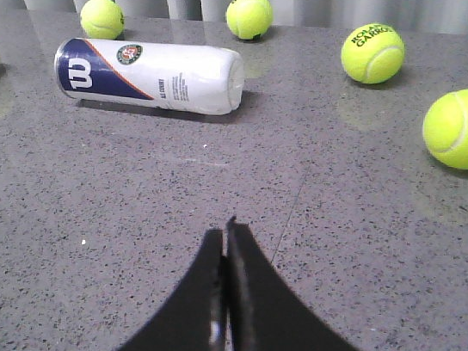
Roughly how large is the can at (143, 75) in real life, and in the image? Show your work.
Actual size ~ 20.7 cm
Edges: (54, 69), (243, 82)
Apparent size = sqrt((243 - 54)**2 + (82 - 69)**2) = 189 px
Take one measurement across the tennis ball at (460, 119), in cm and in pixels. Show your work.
Actual size ~ 6.1 cm
Edges: (460, 90), (460, 169)
Apparent size = 169 - 90 = 79 px
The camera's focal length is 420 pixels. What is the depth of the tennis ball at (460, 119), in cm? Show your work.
Depth = focal length * actual size / apparent size = 420 * 6.1 / 79 = 32.4 cm
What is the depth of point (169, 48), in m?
0.439
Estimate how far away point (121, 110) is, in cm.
48.7
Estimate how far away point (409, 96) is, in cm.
44.5
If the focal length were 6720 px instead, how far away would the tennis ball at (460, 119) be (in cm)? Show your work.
Depth = focal length * actual size / apparent size = 6720 * 6.1 / 79 = 518.9 cm
